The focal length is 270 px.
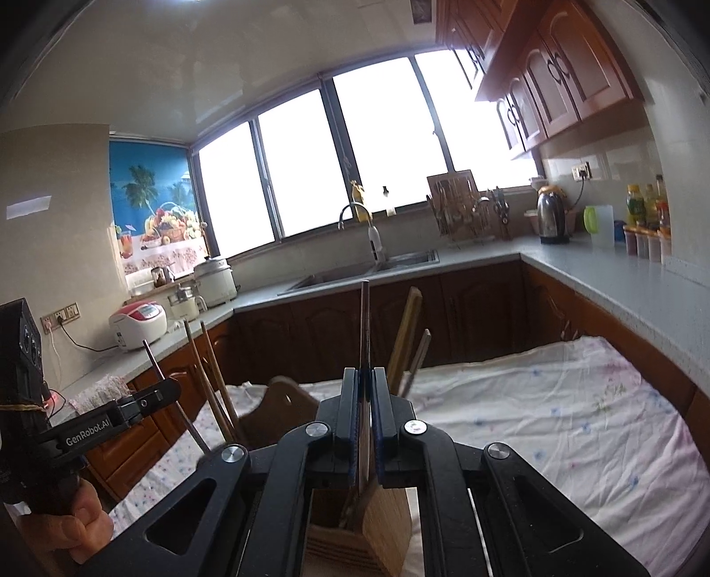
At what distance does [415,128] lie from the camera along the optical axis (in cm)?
154.8

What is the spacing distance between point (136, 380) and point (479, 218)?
176.7cm

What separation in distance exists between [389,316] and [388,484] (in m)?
1.138

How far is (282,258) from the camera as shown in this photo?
191.2cm

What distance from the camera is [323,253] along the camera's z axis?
181.5cm

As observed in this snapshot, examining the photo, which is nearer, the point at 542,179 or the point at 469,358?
the point at 469,358

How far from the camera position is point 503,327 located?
1104mm

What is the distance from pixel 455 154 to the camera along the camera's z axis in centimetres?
154.9

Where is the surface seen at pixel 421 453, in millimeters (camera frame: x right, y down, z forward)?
(19, 46, 74)

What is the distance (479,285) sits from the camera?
107.1cm

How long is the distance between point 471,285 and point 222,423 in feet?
3.518

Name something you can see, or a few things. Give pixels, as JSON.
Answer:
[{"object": "single thin dark chopstick", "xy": [365, 320]}, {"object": "sink", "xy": [368, 271]}]

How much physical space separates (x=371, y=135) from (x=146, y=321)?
1.763 metres

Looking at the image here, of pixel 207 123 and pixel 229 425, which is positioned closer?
pixel 229 425

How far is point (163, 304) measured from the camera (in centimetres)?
127.7

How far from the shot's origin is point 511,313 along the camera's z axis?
1076mm

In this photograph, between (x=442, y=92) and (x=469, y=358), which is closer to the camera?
(x=469, y=358)

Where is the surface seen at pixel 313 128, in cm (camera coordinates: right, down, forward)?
(-34.1, -128.5, 168.4)
